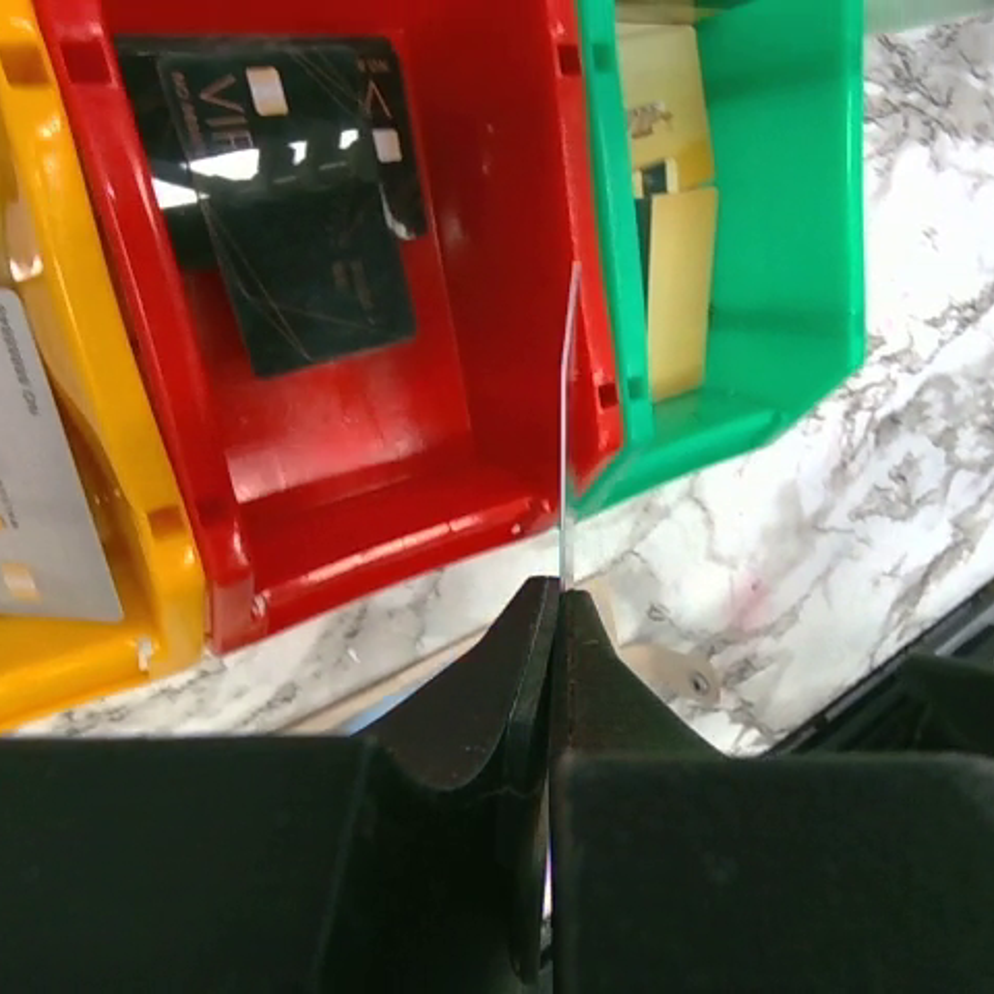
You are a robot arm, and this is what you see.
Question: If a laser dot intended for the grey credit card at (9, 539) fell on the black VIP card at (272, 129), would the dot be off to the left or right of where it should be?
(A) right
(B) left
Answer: A

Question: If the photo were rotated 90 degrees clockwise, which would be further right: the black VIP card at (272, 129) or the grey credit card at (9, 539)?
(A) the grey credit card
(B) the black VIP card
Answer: B

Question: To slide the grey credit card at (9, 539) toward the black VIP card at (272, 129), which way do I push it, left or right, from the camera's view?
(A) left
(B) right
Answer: B

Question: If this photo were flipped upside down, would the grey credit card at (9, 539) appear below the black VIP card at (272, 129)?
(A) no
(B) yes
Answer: A

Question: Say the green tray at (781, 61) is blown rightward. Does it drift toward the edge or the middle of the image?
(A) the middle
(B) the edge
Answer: B

